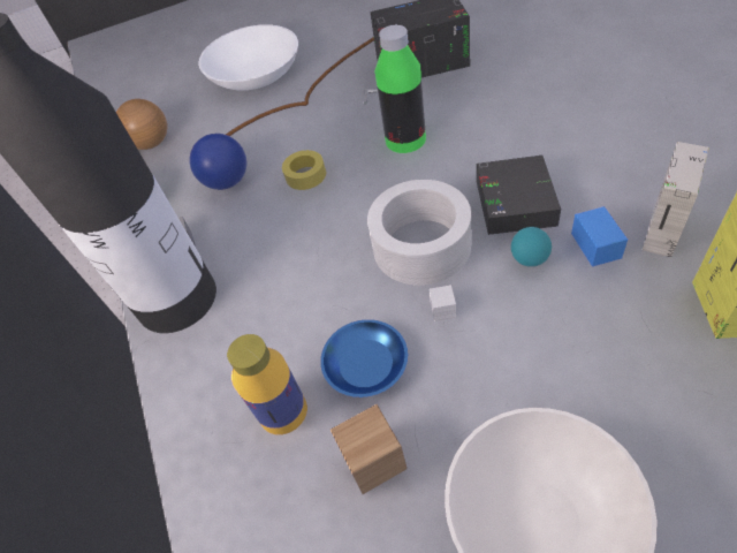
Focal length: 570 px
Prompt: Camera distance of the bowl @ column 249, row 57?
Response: Around 898 mm

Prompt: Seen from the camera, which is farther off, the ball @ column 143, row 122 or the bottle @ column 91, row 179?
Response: The ball

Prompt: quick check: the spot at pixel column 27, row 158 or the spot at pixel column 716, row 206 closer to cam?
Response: The spot at pixel column 27, row 158

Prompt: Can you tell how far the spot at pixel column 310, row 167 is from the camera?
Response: Around 726 mm

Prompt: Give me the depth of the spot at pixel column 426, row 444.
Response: Around 485 mm

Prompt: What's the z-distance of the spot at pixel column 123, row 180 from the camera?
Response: Around 463 mm

